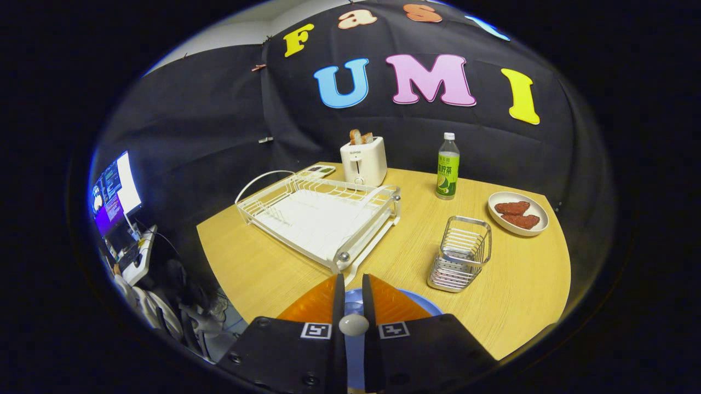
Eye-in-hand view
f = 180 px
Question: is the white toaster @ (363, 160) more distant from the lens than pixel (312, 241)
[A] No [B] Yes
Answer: B

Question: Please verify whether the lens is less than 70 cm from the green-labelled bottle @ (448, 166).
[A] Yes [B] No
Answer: A

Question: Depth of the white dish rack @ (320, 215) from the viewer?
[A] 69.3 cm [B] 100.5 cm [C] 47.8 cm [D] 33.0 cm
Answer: C

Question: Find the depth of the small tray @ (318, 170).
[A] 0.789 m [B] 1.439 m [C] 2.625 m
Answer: A

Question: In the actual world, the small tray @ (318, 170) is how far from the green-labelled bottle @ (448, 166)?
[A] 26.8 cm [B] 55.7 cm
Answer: B

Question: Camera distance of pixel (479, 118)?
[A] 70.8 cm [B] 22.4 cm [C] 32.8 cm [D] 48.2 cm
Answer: D

